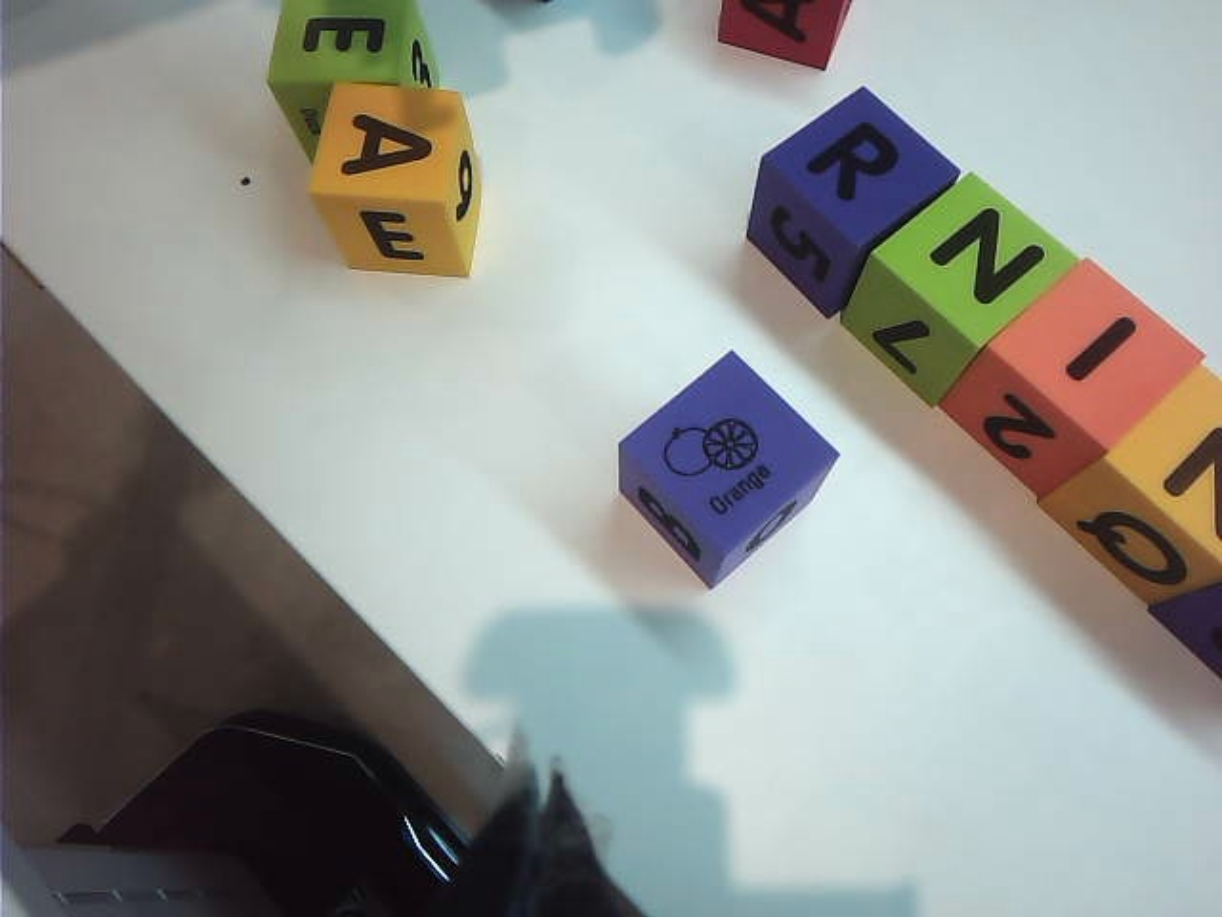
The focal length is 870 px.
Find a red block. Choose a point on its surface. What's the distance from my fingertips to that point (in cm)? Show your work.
Where the fingertips would meet: pixel (541, 794), depth ≈ 9.6 cm
Red block: pixel (791, 37), depth ≈ 38.1 cm
Ahead = object depth - fingertip depth = 38.1 - 9.6 = 28.5 cm
Right of the fingertips ≈ 8.3 cm
Down from the fingertips ≈ -22.0 cm
Straight-line distance = √(ahead² + right² + down²) = √(28.5² + 8.3² + (-22.0)²) = 36.9 cm
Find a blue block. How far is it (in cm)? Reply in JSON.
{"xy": [1190, 616], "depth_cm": 29.1}
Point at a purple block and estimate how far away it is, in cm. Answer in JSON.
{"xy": [722, 467], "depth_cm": 27.8}
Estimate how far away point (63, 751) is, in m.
1.022
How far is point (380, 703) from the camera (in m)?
1.023
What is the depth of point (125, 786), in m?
1.009
